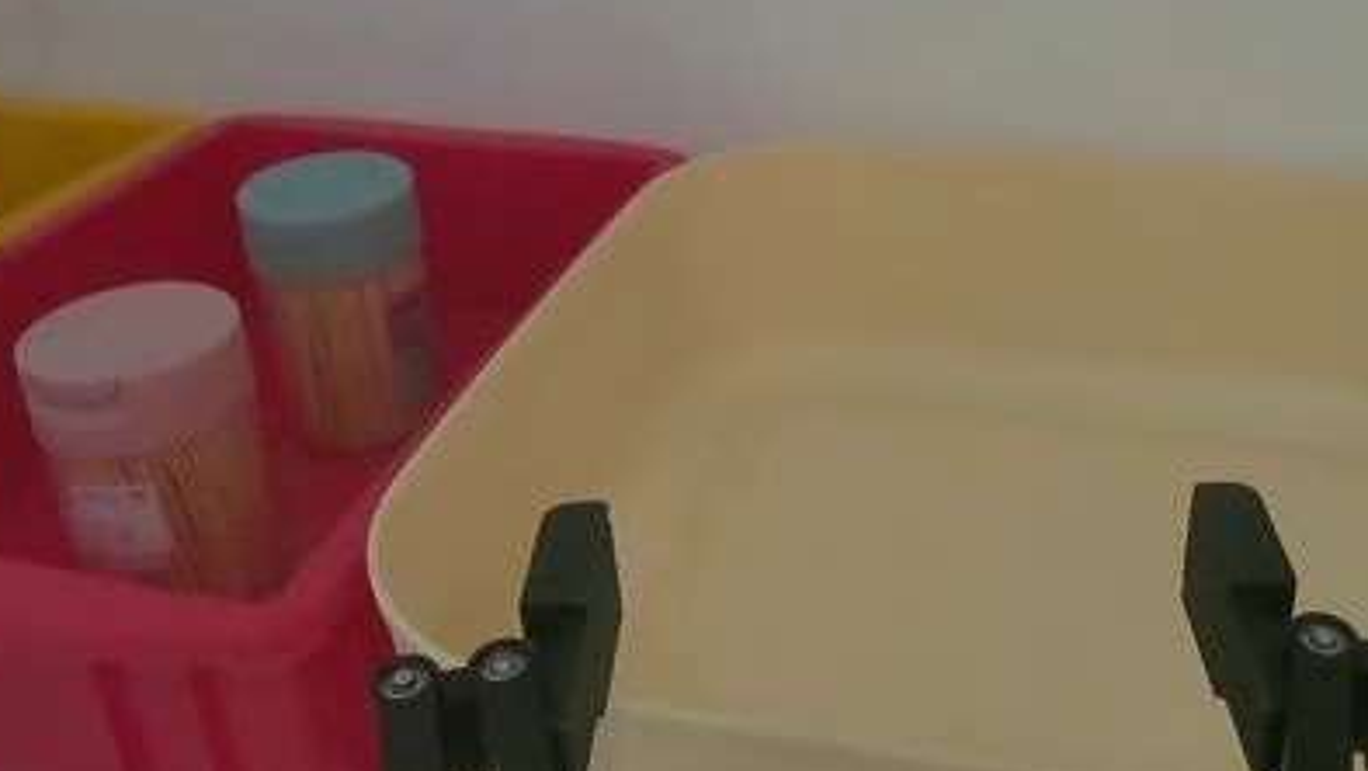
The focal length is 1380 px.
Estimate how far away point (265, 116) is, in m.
0.490
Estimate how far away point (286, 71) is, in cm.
49.9
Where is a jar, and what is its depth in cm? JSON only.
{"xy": [331, 220], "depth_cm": 38.3}
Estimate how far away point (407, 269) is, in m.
0.406
